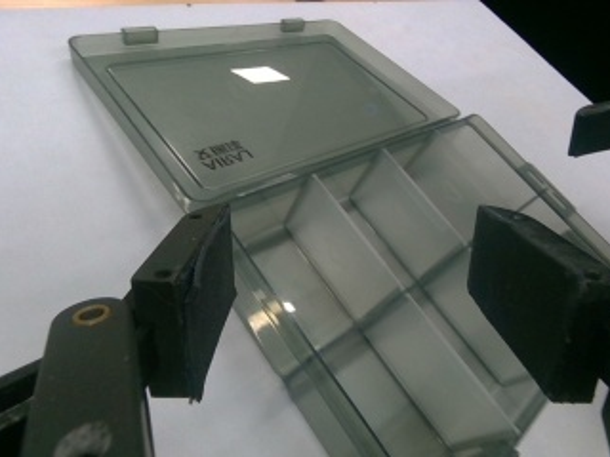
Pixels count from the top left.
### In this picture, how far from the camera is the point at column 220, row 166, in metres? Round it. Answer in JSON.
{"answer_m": 0.21}

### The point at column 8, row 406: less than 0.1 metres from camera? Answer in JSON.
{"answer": true}

